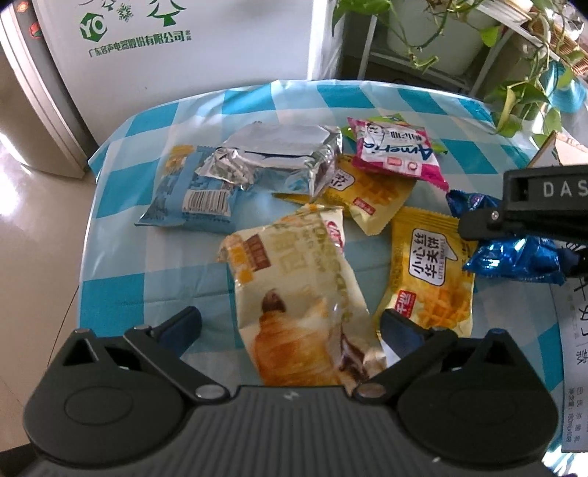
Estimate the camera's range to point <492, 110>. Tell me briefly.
Roughly 0.314 meters from the viewpoint.
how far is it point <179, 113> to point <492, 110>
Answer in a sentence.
That's roughly 0.460 meters.
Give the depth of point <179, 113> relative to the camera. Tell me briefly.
Estimated at 0.253 meters.
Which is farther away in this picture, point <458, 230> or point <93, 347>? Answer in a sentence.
The farther one is point <458, 230>.
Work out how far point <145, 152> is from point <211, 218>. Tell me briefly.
Approximately 0.124 meters.
